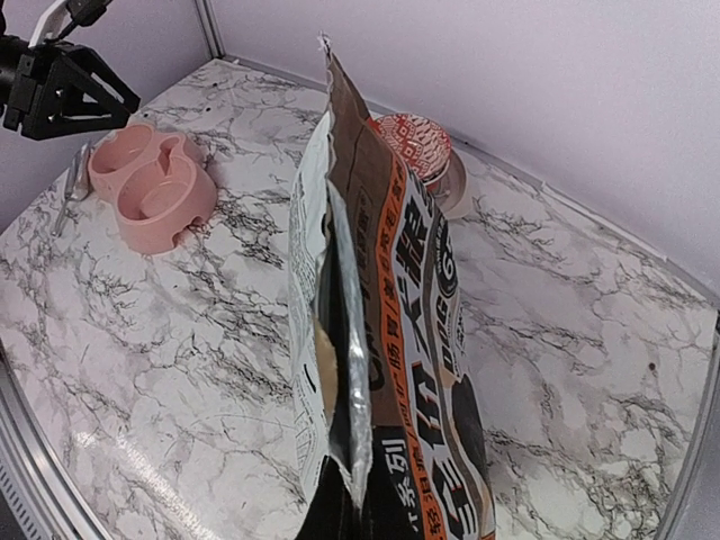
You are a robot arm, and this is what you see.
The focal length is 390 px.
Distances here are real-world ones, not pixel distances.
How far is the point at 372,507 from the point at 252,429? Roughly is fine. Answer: 346 mm
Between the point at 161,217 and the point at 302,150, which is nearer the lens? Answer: the point at 161,217
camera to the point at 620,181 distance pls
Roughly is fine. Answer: 445 mm
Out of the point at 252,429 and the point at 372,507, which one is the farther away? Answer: the point at 252,429
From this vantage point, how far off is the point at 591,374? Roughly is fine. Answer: 374 mm
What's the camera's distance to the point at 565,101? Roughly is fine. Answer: 426 mm
